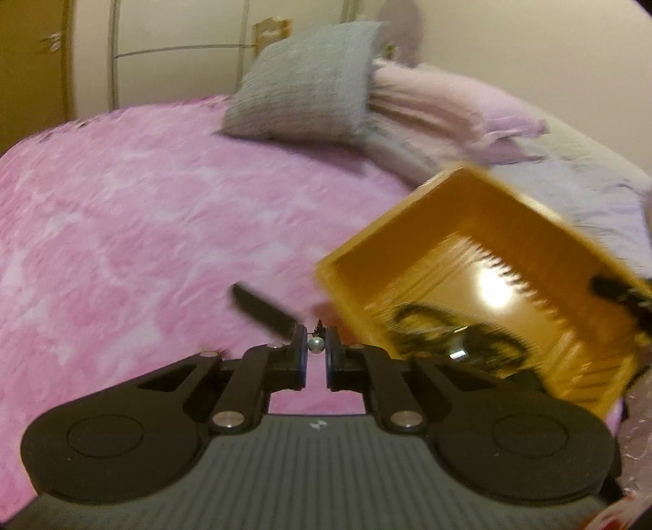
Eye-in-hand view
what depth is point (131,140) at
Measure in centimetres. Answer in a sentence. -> The distance from the camera to point (131,140) is 62.4 cm.
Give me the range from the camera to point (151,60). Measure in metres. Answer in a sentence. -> Point (151,60) is at a depth of 1.387 m.
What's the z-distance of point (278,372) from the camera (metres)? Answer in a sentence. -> The z-distance from the camera to point (278,372) is 0.094 m.
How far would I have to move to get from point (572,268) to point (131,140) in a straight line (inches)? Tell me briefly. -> Straight-line distance, point (572,268) to point (131,140): 34.6 in.
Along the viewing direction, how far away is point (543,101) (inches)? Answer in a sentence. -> The z-distance from the camera to point (543,101) is 41.7 in.
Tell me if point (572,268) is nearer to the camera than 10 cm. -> Nope.
